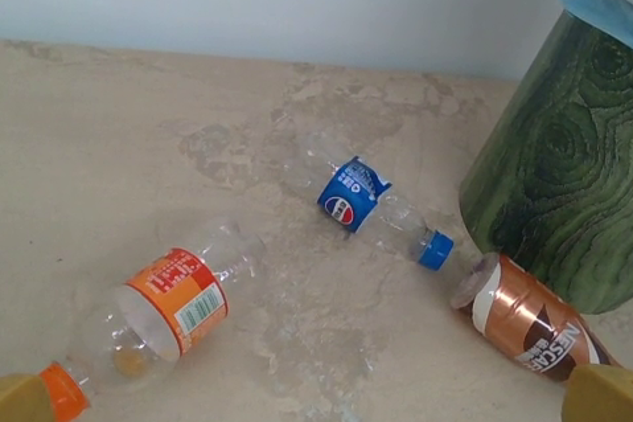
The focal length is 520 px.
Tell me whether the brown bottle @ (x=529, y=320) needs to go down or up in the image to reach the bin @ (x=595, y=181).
Up.
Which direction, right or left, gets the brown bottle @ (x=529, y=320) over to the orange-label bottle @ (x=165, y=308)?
Left.
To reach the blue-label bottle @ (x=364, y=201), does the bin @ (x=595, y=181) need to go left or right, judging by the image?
Left.
